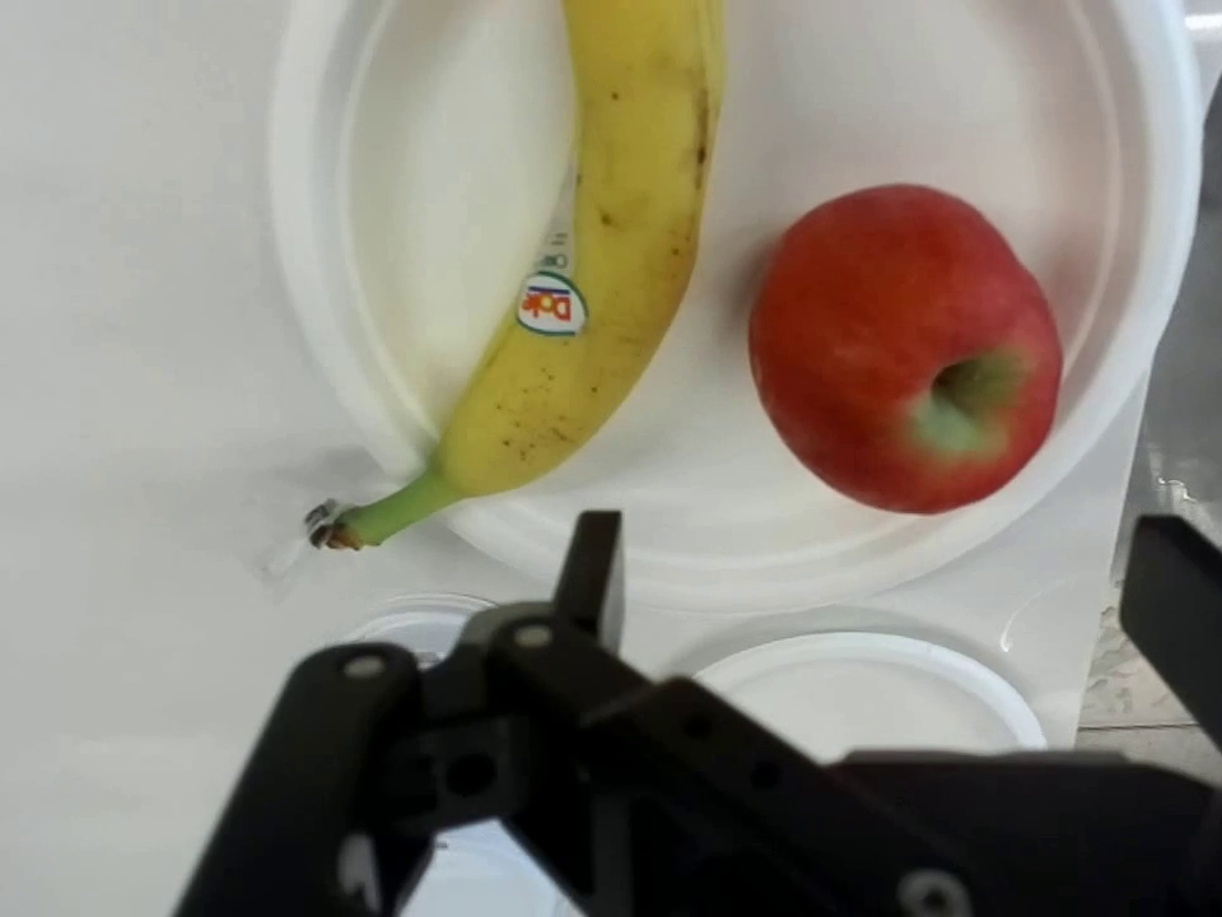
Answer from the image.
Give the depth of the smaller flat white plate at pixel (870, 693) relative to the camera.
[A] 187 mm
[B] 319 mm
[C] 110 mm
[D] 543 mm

B

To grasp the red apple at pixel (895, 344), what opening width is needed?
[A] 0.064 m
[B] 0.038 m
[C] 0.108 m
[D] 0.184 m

A

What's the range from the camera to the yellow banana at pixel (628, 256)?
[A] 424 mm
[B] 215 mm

B

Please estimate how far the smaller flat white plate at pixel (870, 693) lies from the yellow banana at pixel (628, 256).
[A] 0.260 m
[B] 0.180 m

B

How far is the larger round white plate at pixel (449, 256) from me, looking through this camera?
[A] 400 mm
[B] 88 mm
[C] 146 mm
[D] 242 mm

D

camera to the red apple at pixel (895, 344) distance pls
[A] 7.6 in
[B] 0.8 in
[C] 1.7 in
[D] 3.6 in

A

